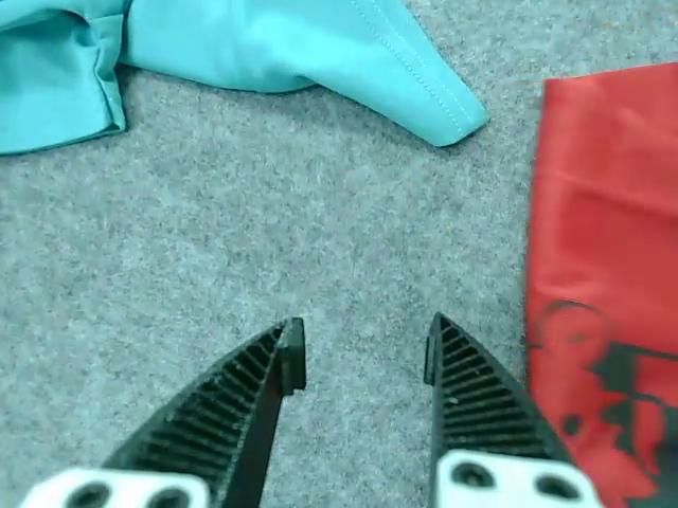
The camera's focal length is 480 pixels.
I want to know how far the spot at pixel [145, 101] is from the camera. (in meters) Leave out the unit.
Answer:
0.208
I want to know how far the spot at pixel [221, 247] is from the camera. (in meters) Leave out the unit.
Answer:
0.202
I want to know how far the spot at pixel [84, 463] is from the camera. (in meters) Leave out the unit.
Answer:
0.192
